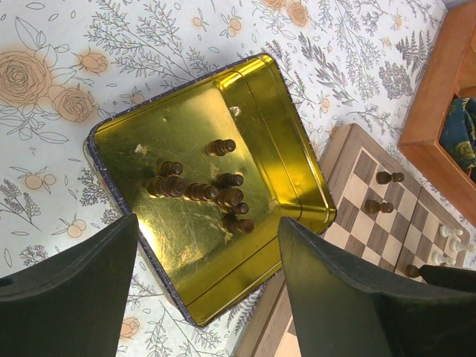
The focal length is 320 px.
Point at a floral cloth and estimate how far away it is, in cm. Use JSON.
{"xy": [465, 129], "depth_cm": 38.3}
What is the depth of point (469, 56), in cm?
45.2
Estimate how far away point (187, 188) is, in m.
0.284
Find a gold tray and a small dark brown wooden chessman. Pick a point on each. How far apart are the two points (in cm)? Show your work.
Gold tray: pixel (213, 264), depth ≈ 29.5 cm
Small dark brown wooden chessman: pixel (222, 146), depth ≈ 28.4 cm
Difference across the image ≈ 10.7 cm
Depth difference = 29.5 − 28.4 = 1.1 cm
Total distance = √(difference across the image² + depth difference²) = √(10.7² + 1.1²) = 10.8 cm
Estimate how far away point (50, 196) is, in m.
0.241
